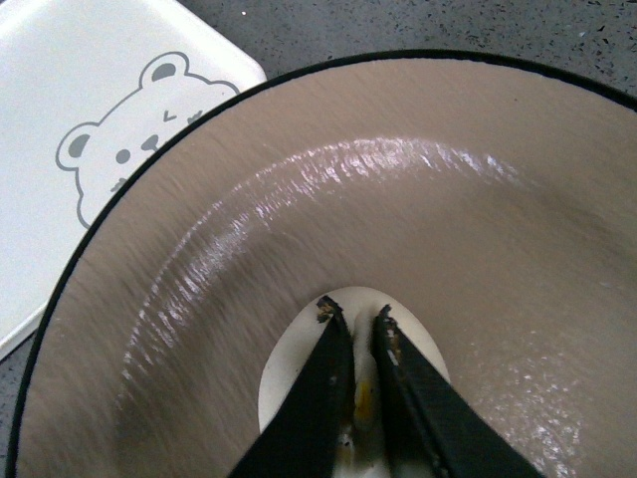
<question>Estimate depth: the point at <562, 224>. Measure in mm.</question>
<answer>119 millimeters</answer>
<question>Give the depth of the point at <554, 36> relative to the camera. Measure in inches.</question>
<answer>7.4 inches</answer>
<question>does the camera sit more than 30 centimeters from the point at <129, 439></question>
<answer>No</answer>
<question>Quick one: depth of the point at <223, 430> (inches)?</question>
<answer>5.2 inches</answer>
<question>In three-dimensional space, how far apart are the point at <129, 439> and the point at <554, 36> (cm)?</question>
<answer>24.6 centimeters</answer>
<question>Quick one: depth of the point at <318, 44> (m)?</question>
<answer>0.227 meters</answer>
